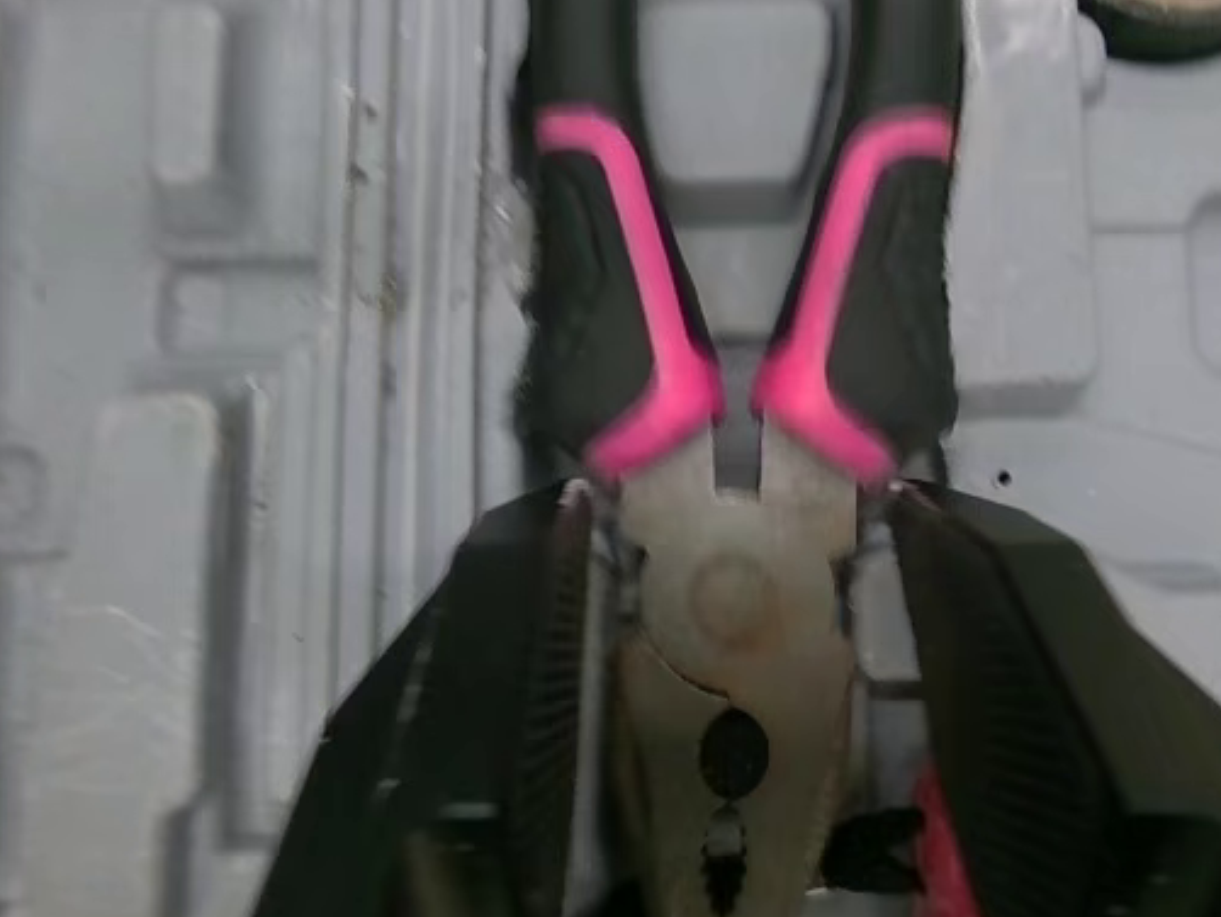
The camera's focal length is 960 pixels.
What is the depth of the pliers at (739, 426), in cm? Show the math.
Real size ≈ 4.5 cm
Endpoints: (538, 426), (944, 428)
Size in the image = √((944 − 538)² + (428 − 426)²) = 406 px
Depth = focal length × real size ÷ size in the image = 960 × 4.5 ÷ 406 = 10.6 cm
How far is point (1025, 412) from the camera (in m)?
0.120
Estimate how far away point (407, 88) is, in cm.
11.5
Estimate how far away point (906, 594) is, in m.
0.102
